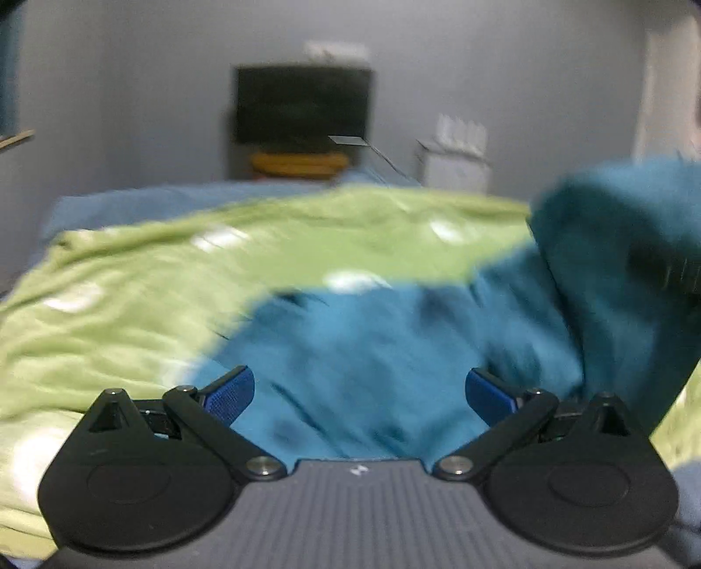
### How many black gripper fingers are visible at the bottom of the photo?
Two

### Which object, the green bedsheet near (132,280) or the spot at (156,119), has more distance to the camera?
the spot at (156,119)

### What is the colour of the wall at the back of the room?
Grey

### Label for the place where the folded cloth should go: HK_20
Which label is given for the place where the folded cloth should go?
HK_20

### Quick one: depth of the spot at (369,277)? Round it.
around 54 cm

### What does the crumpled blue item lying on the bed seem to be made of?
It seems to be made of fabric.

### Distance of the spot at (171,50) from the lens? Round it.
around 141 cm

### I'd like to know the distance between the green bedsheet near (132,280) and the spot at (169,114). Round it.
around 189 cm

